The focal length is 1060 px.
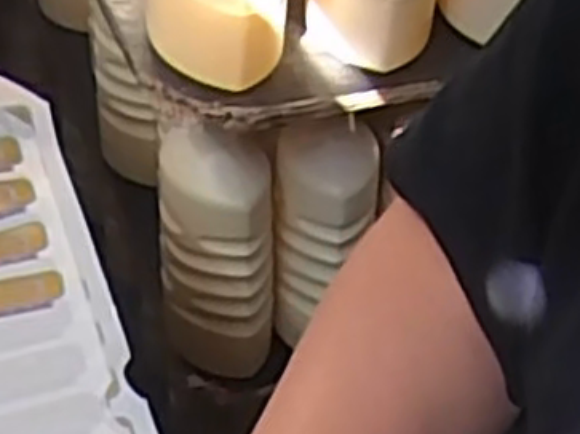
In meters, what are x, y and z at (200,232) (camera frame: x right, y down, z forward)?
(-0.058, 0.010, 0.700)

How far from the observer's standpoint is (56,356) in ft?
1.57

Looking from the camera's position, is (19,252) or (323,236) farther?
(323,236)

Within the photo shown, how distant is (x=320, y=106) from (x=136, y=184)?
1.436 feet

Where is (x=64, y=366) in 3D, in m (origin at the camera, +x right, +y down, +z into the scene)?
(-0.099, 0.066, 0.476)

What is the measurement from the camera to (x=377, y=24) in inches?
23.43

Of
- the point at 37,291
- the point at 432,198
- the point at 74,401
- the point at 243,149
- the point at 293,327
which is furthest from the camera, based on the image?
the point at 293,327

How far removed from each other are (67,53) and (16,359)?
819 millimetres

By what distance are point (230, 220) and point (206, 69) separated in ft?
0.41

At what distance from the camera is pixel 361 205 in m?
0.70

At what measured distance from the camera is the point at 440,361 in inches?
13.72

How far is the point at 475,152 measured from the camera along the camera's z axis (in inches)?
14.37

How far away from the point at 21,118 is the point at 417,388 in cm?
31.5

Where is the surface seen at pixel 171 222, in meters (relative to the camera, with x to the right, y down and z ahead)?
(-0.078, 0.004, 0.717)

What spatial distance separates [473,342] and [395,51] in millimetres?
293

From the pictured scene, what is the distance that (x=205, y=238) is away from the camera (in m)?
0.70

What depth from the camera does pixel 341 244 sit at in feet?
2.36

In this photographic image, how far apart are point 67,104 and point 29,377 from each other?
2.823 ft

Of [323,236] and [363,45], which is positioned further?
[323,236]

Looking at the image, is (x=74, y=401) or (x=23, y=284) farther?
(x=23, y=284)

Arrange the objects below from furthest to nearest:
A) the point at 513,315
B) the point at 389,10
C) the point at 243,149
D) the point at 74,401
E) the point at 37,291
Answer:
the point at 243,149 > the point at 389,10 > the point at 37,291 > the point at 74,401 > the point at 513,315

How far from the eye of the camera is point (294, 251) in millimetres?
752

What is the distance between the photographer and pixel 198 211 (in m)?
0.69
